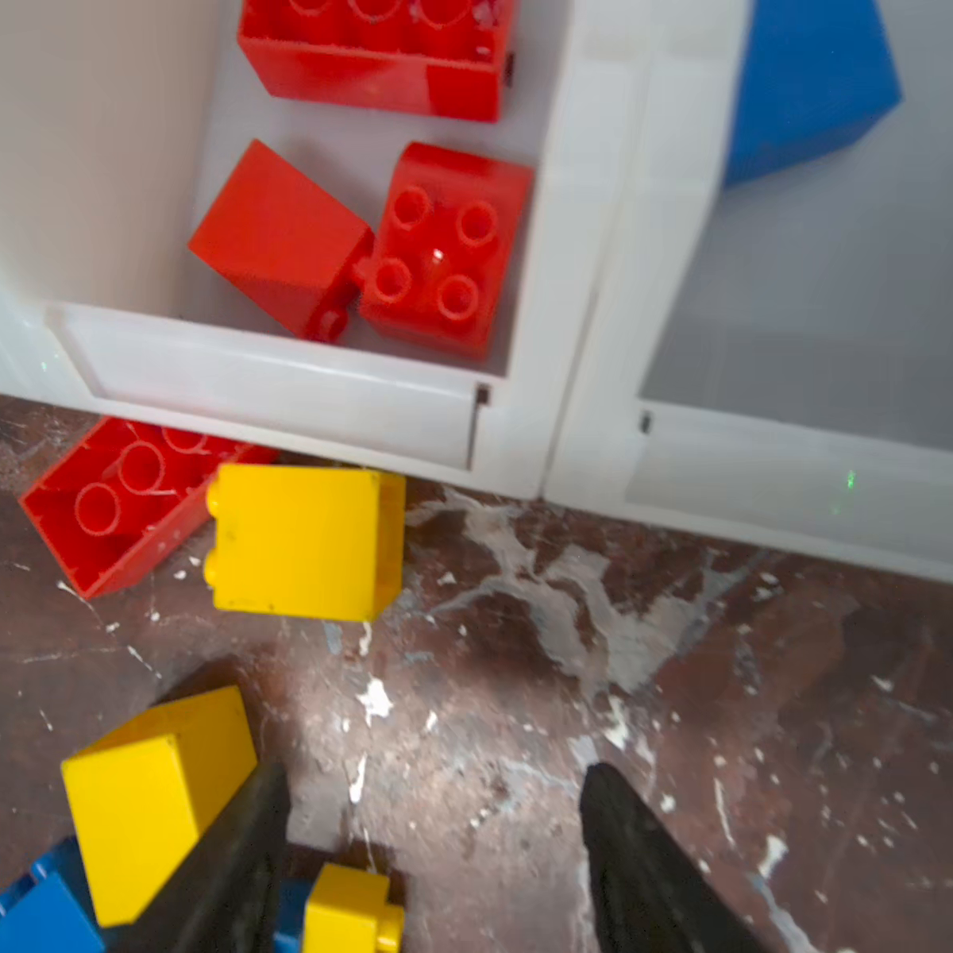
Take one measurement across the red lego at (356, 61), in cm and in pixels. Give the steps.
Real size ≈ 6.5 cm
Edge pixels: (249, 61), (510, 61)
Size in pixels = 510 - 249 = 261 px
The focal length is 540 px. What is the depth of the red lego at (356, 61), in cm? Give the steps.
Distance = focal length · real size / size in pixels = 540 · 6.5 / 261 = 13.4 cm
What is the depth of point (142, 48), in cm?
12.9
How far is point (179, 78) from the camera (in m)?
0.144
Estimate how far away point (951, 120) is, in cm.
12.9
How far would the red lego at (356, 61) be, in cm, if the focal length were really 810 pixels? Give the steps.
Distance = focal length · real size / size in pixels = 810 · 6.5 / 261 = 20.2 cm
